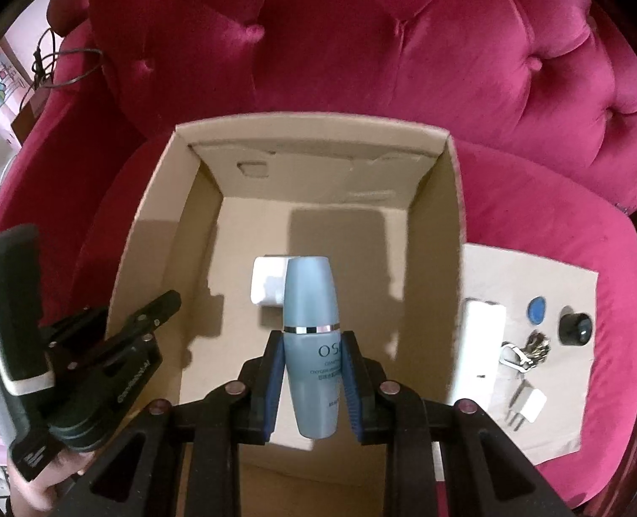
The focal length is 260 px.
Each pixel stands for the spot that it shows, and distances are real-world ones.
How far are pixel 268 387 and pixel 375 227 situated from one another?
0.201m

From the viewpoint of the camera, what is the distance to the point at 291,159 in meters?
0.203

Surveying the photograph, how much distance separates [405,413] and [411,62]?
32.2 cm

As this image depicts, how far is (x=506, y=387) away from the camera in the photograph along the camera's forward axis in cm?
18.3

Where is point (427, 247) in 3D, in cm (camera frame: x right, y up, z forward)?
(8.1, 0.9, 18.1)

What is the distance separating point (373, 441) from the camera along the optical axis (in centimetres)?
6.1

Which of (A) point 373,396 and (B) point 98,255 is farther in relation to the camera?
(B) point 98,255

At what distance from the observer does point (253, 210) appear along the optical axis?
0.880 ft

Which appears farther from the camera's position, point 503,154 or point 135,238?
point 503,154

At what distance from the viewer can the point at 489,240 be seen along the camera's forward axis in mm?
233

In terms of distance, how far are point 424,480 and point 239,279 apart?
0.760ft

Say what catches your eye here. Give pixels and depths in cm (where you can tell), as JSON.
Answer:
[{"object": "blue disc", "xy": [537, 310]}, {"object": "beige sheet", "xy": [570, 401]}, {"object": "black cap", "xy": [575, 331]}, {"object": "bottle", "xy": [311, 342], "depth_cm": 10.5}, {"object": "box", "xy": [427, 241], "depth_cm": 18.5}, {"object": "small white plug", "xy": [530, 409]}]

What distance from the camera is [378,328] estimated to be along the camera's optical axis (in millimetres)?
216

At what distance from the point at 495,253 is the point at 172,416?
0.941 ft

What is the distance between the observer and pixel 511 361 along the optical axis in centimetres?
19.1

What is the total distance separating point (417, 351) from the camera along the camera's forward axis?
16.9cm

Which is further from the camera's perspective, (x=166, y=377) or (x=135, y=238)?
(x=166, y=377)

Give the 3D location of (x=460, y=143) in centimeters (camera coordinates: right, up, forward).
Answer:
(19.1, 15.7, 28.7)
